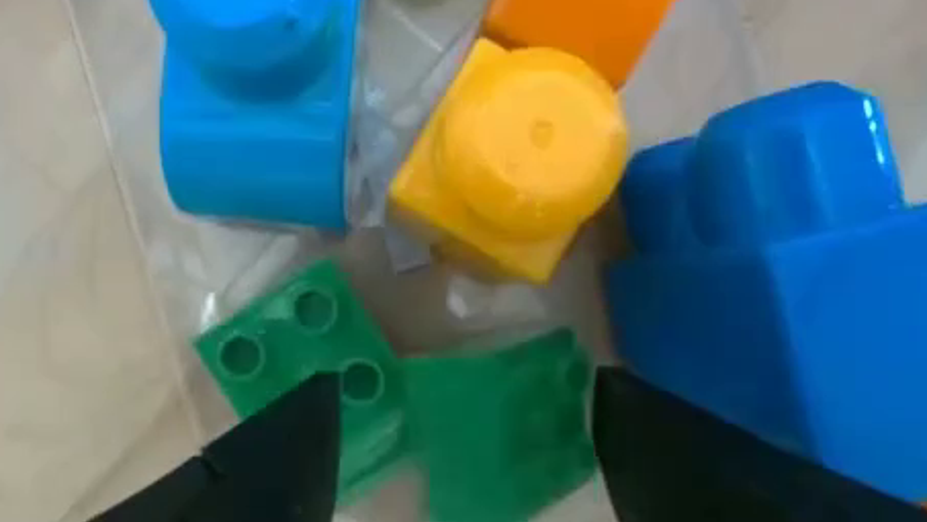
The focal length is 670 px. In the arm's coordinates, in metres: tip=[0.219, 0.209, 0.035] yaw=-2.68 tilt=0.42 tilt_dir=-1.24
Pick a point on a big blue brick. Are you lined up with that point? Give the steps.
Big blue brick: at (827, 312)
Spot straight below the gripper: (463, 390)
Offset right in the picture ≈ 0.042 m
Offset up in the picture ≈ 0.013 m
Picture right, in the arm's axes = (cos(yaw), sin(yaw)) = (cos(-2.68), sin(-2.68)) = (-0.895, -0.445)
Picture up, in the arm's axes = (-sin(yaw), cos(yaw)) = (0.445, -0.895)
Move = offset right × picture right + offset up × picture up = 0.042 × (-0.895, -0.445) + 0.013 × (0.445, -0.895) = (-0.032, -0.030) m
Goal = tip + move = (0.219, 0.209) + (-0.032, -0.030) = (0.187, 0.179) m
Distance to move = √((-0.032)² + (-0.030)²) = 0.044 m
Lined up (within 0.02 m)? 0.044 ≥ 0.02, so no
